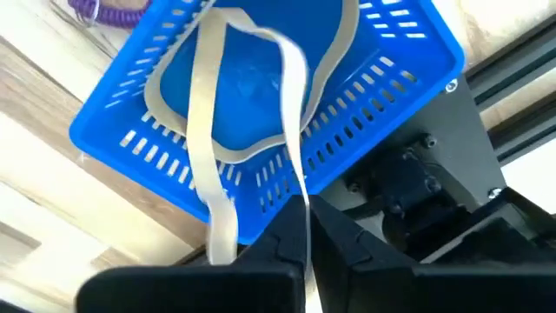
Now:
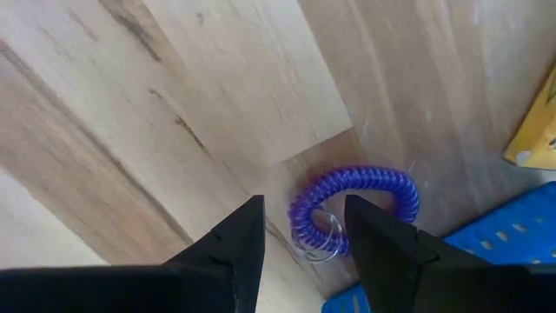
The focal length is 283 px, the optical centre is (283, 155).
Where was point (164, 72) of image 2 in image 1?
out of view
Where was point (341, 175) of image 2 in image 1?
out of view
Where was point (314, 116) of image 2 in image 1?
out of view
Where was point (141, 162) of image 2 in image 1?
out of view
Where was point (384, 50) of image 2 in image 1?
out of view
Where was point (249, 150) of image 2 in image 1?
out of view
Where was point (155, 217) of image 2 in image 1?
out of view
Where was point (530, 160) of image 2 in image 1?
out of view
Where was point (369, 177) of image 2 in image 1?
out of view
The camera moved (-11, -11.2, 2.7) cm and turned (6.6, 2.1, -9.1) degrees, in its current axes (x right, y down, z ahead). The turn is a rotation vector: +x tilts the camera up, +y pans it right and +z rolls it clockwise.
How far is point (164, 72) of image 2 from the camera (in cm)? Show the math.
Same point in image 1: out of view, so can't triangulate
Estimated depth ≈ 9.9 cm
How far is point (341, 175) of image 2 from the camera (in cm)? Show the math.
Same point in image 1: out of view, so can't triangulate
Estimated depth ≈ 11.4 cm
